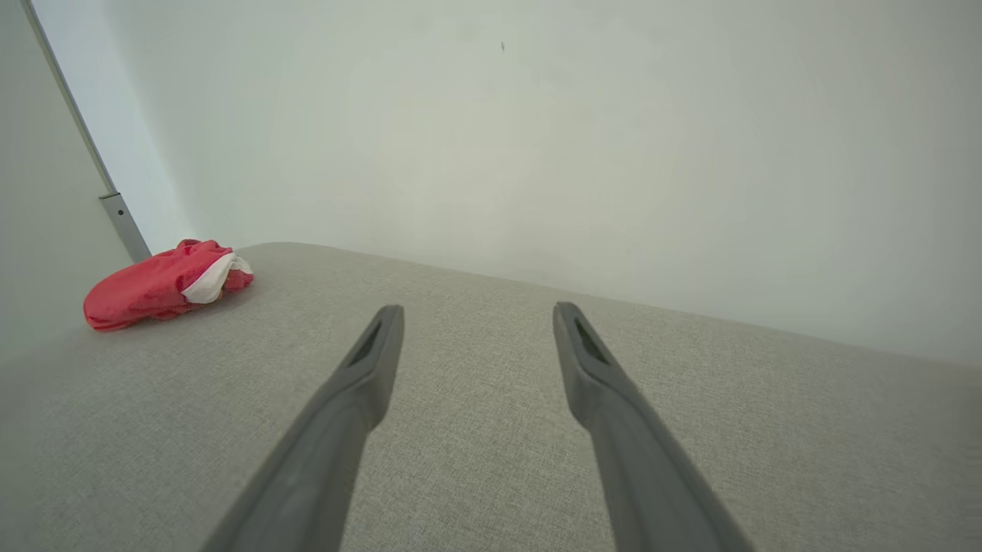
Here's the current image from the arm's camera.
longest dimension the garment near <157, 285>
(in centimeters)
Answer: 16.7 cm.
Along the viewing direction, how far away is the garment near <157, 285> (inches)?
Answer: 13.7 in.
